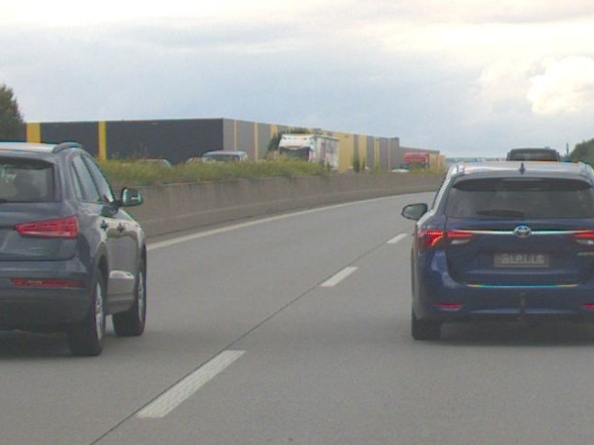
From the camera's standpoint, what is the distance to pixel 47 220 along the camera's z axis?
2060 cm

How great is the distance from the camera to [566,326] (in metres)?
22.8

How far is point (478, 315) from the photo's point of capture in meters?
22.8

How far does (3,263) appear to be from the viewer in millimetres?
20670

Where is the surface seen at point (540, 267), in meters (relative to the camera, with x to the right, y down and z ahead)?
(1.78, 0.33, 22.89)

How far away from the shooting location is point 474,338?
25298mm

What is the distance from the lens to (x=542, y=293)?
22671 mm

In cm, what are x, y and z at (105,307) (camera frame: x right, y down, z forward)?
(-133, 59, 2218)

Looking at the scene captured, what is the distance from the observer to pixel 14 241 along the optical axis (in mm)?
20588

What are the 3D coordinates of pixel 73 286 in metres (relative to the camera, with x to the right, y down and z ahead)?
(-1.46, 0.41, 20.73)

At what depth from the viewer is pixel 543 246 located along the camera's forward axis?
2274 centimetres

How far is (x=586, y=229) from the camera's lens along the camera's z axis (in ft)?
74.7
